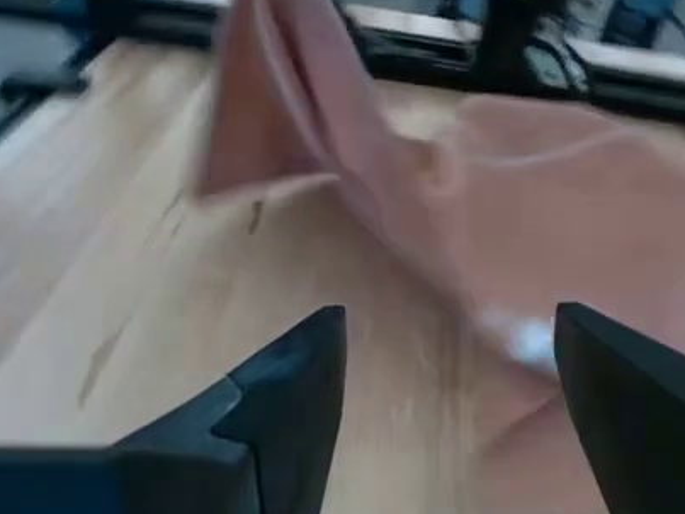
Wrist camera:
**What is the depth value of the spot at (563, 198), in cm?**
I'd estimate 36.1 cm.

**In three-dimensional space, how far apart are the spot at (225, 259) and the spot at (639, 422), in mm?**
Looks like 268 mm.

